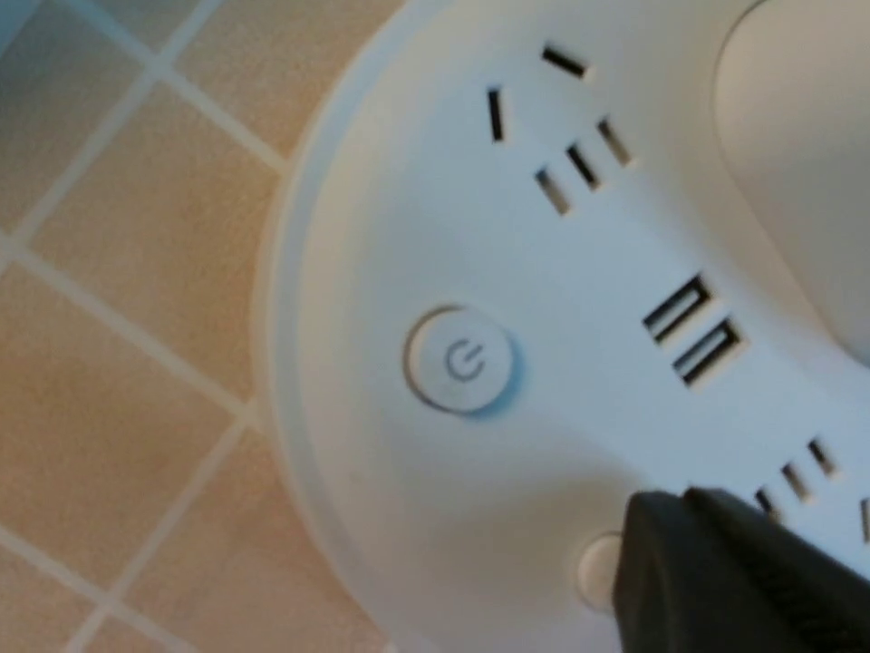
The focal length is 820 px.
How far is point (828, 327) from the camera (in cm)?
13.1
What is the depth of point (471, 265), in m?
0.119
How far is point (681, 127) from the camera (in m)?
0.126
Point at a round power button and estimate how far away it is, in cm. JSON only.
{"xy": [460, 364], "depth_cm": 11.8}
